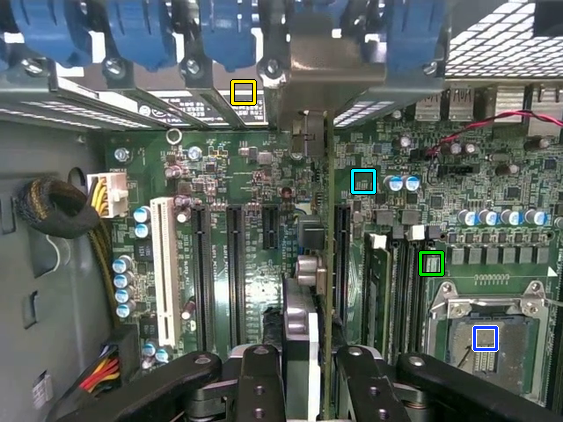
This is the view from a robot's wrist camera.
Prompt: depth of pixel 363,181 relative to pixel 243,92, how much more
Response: 3.9 inches

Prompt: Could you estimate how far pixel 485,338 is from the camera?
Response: 8.5 inches

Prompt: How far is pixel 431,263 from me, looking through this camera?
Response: 8.3 inches

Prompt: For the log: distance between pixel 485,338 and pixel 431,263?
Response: 2.4 inches

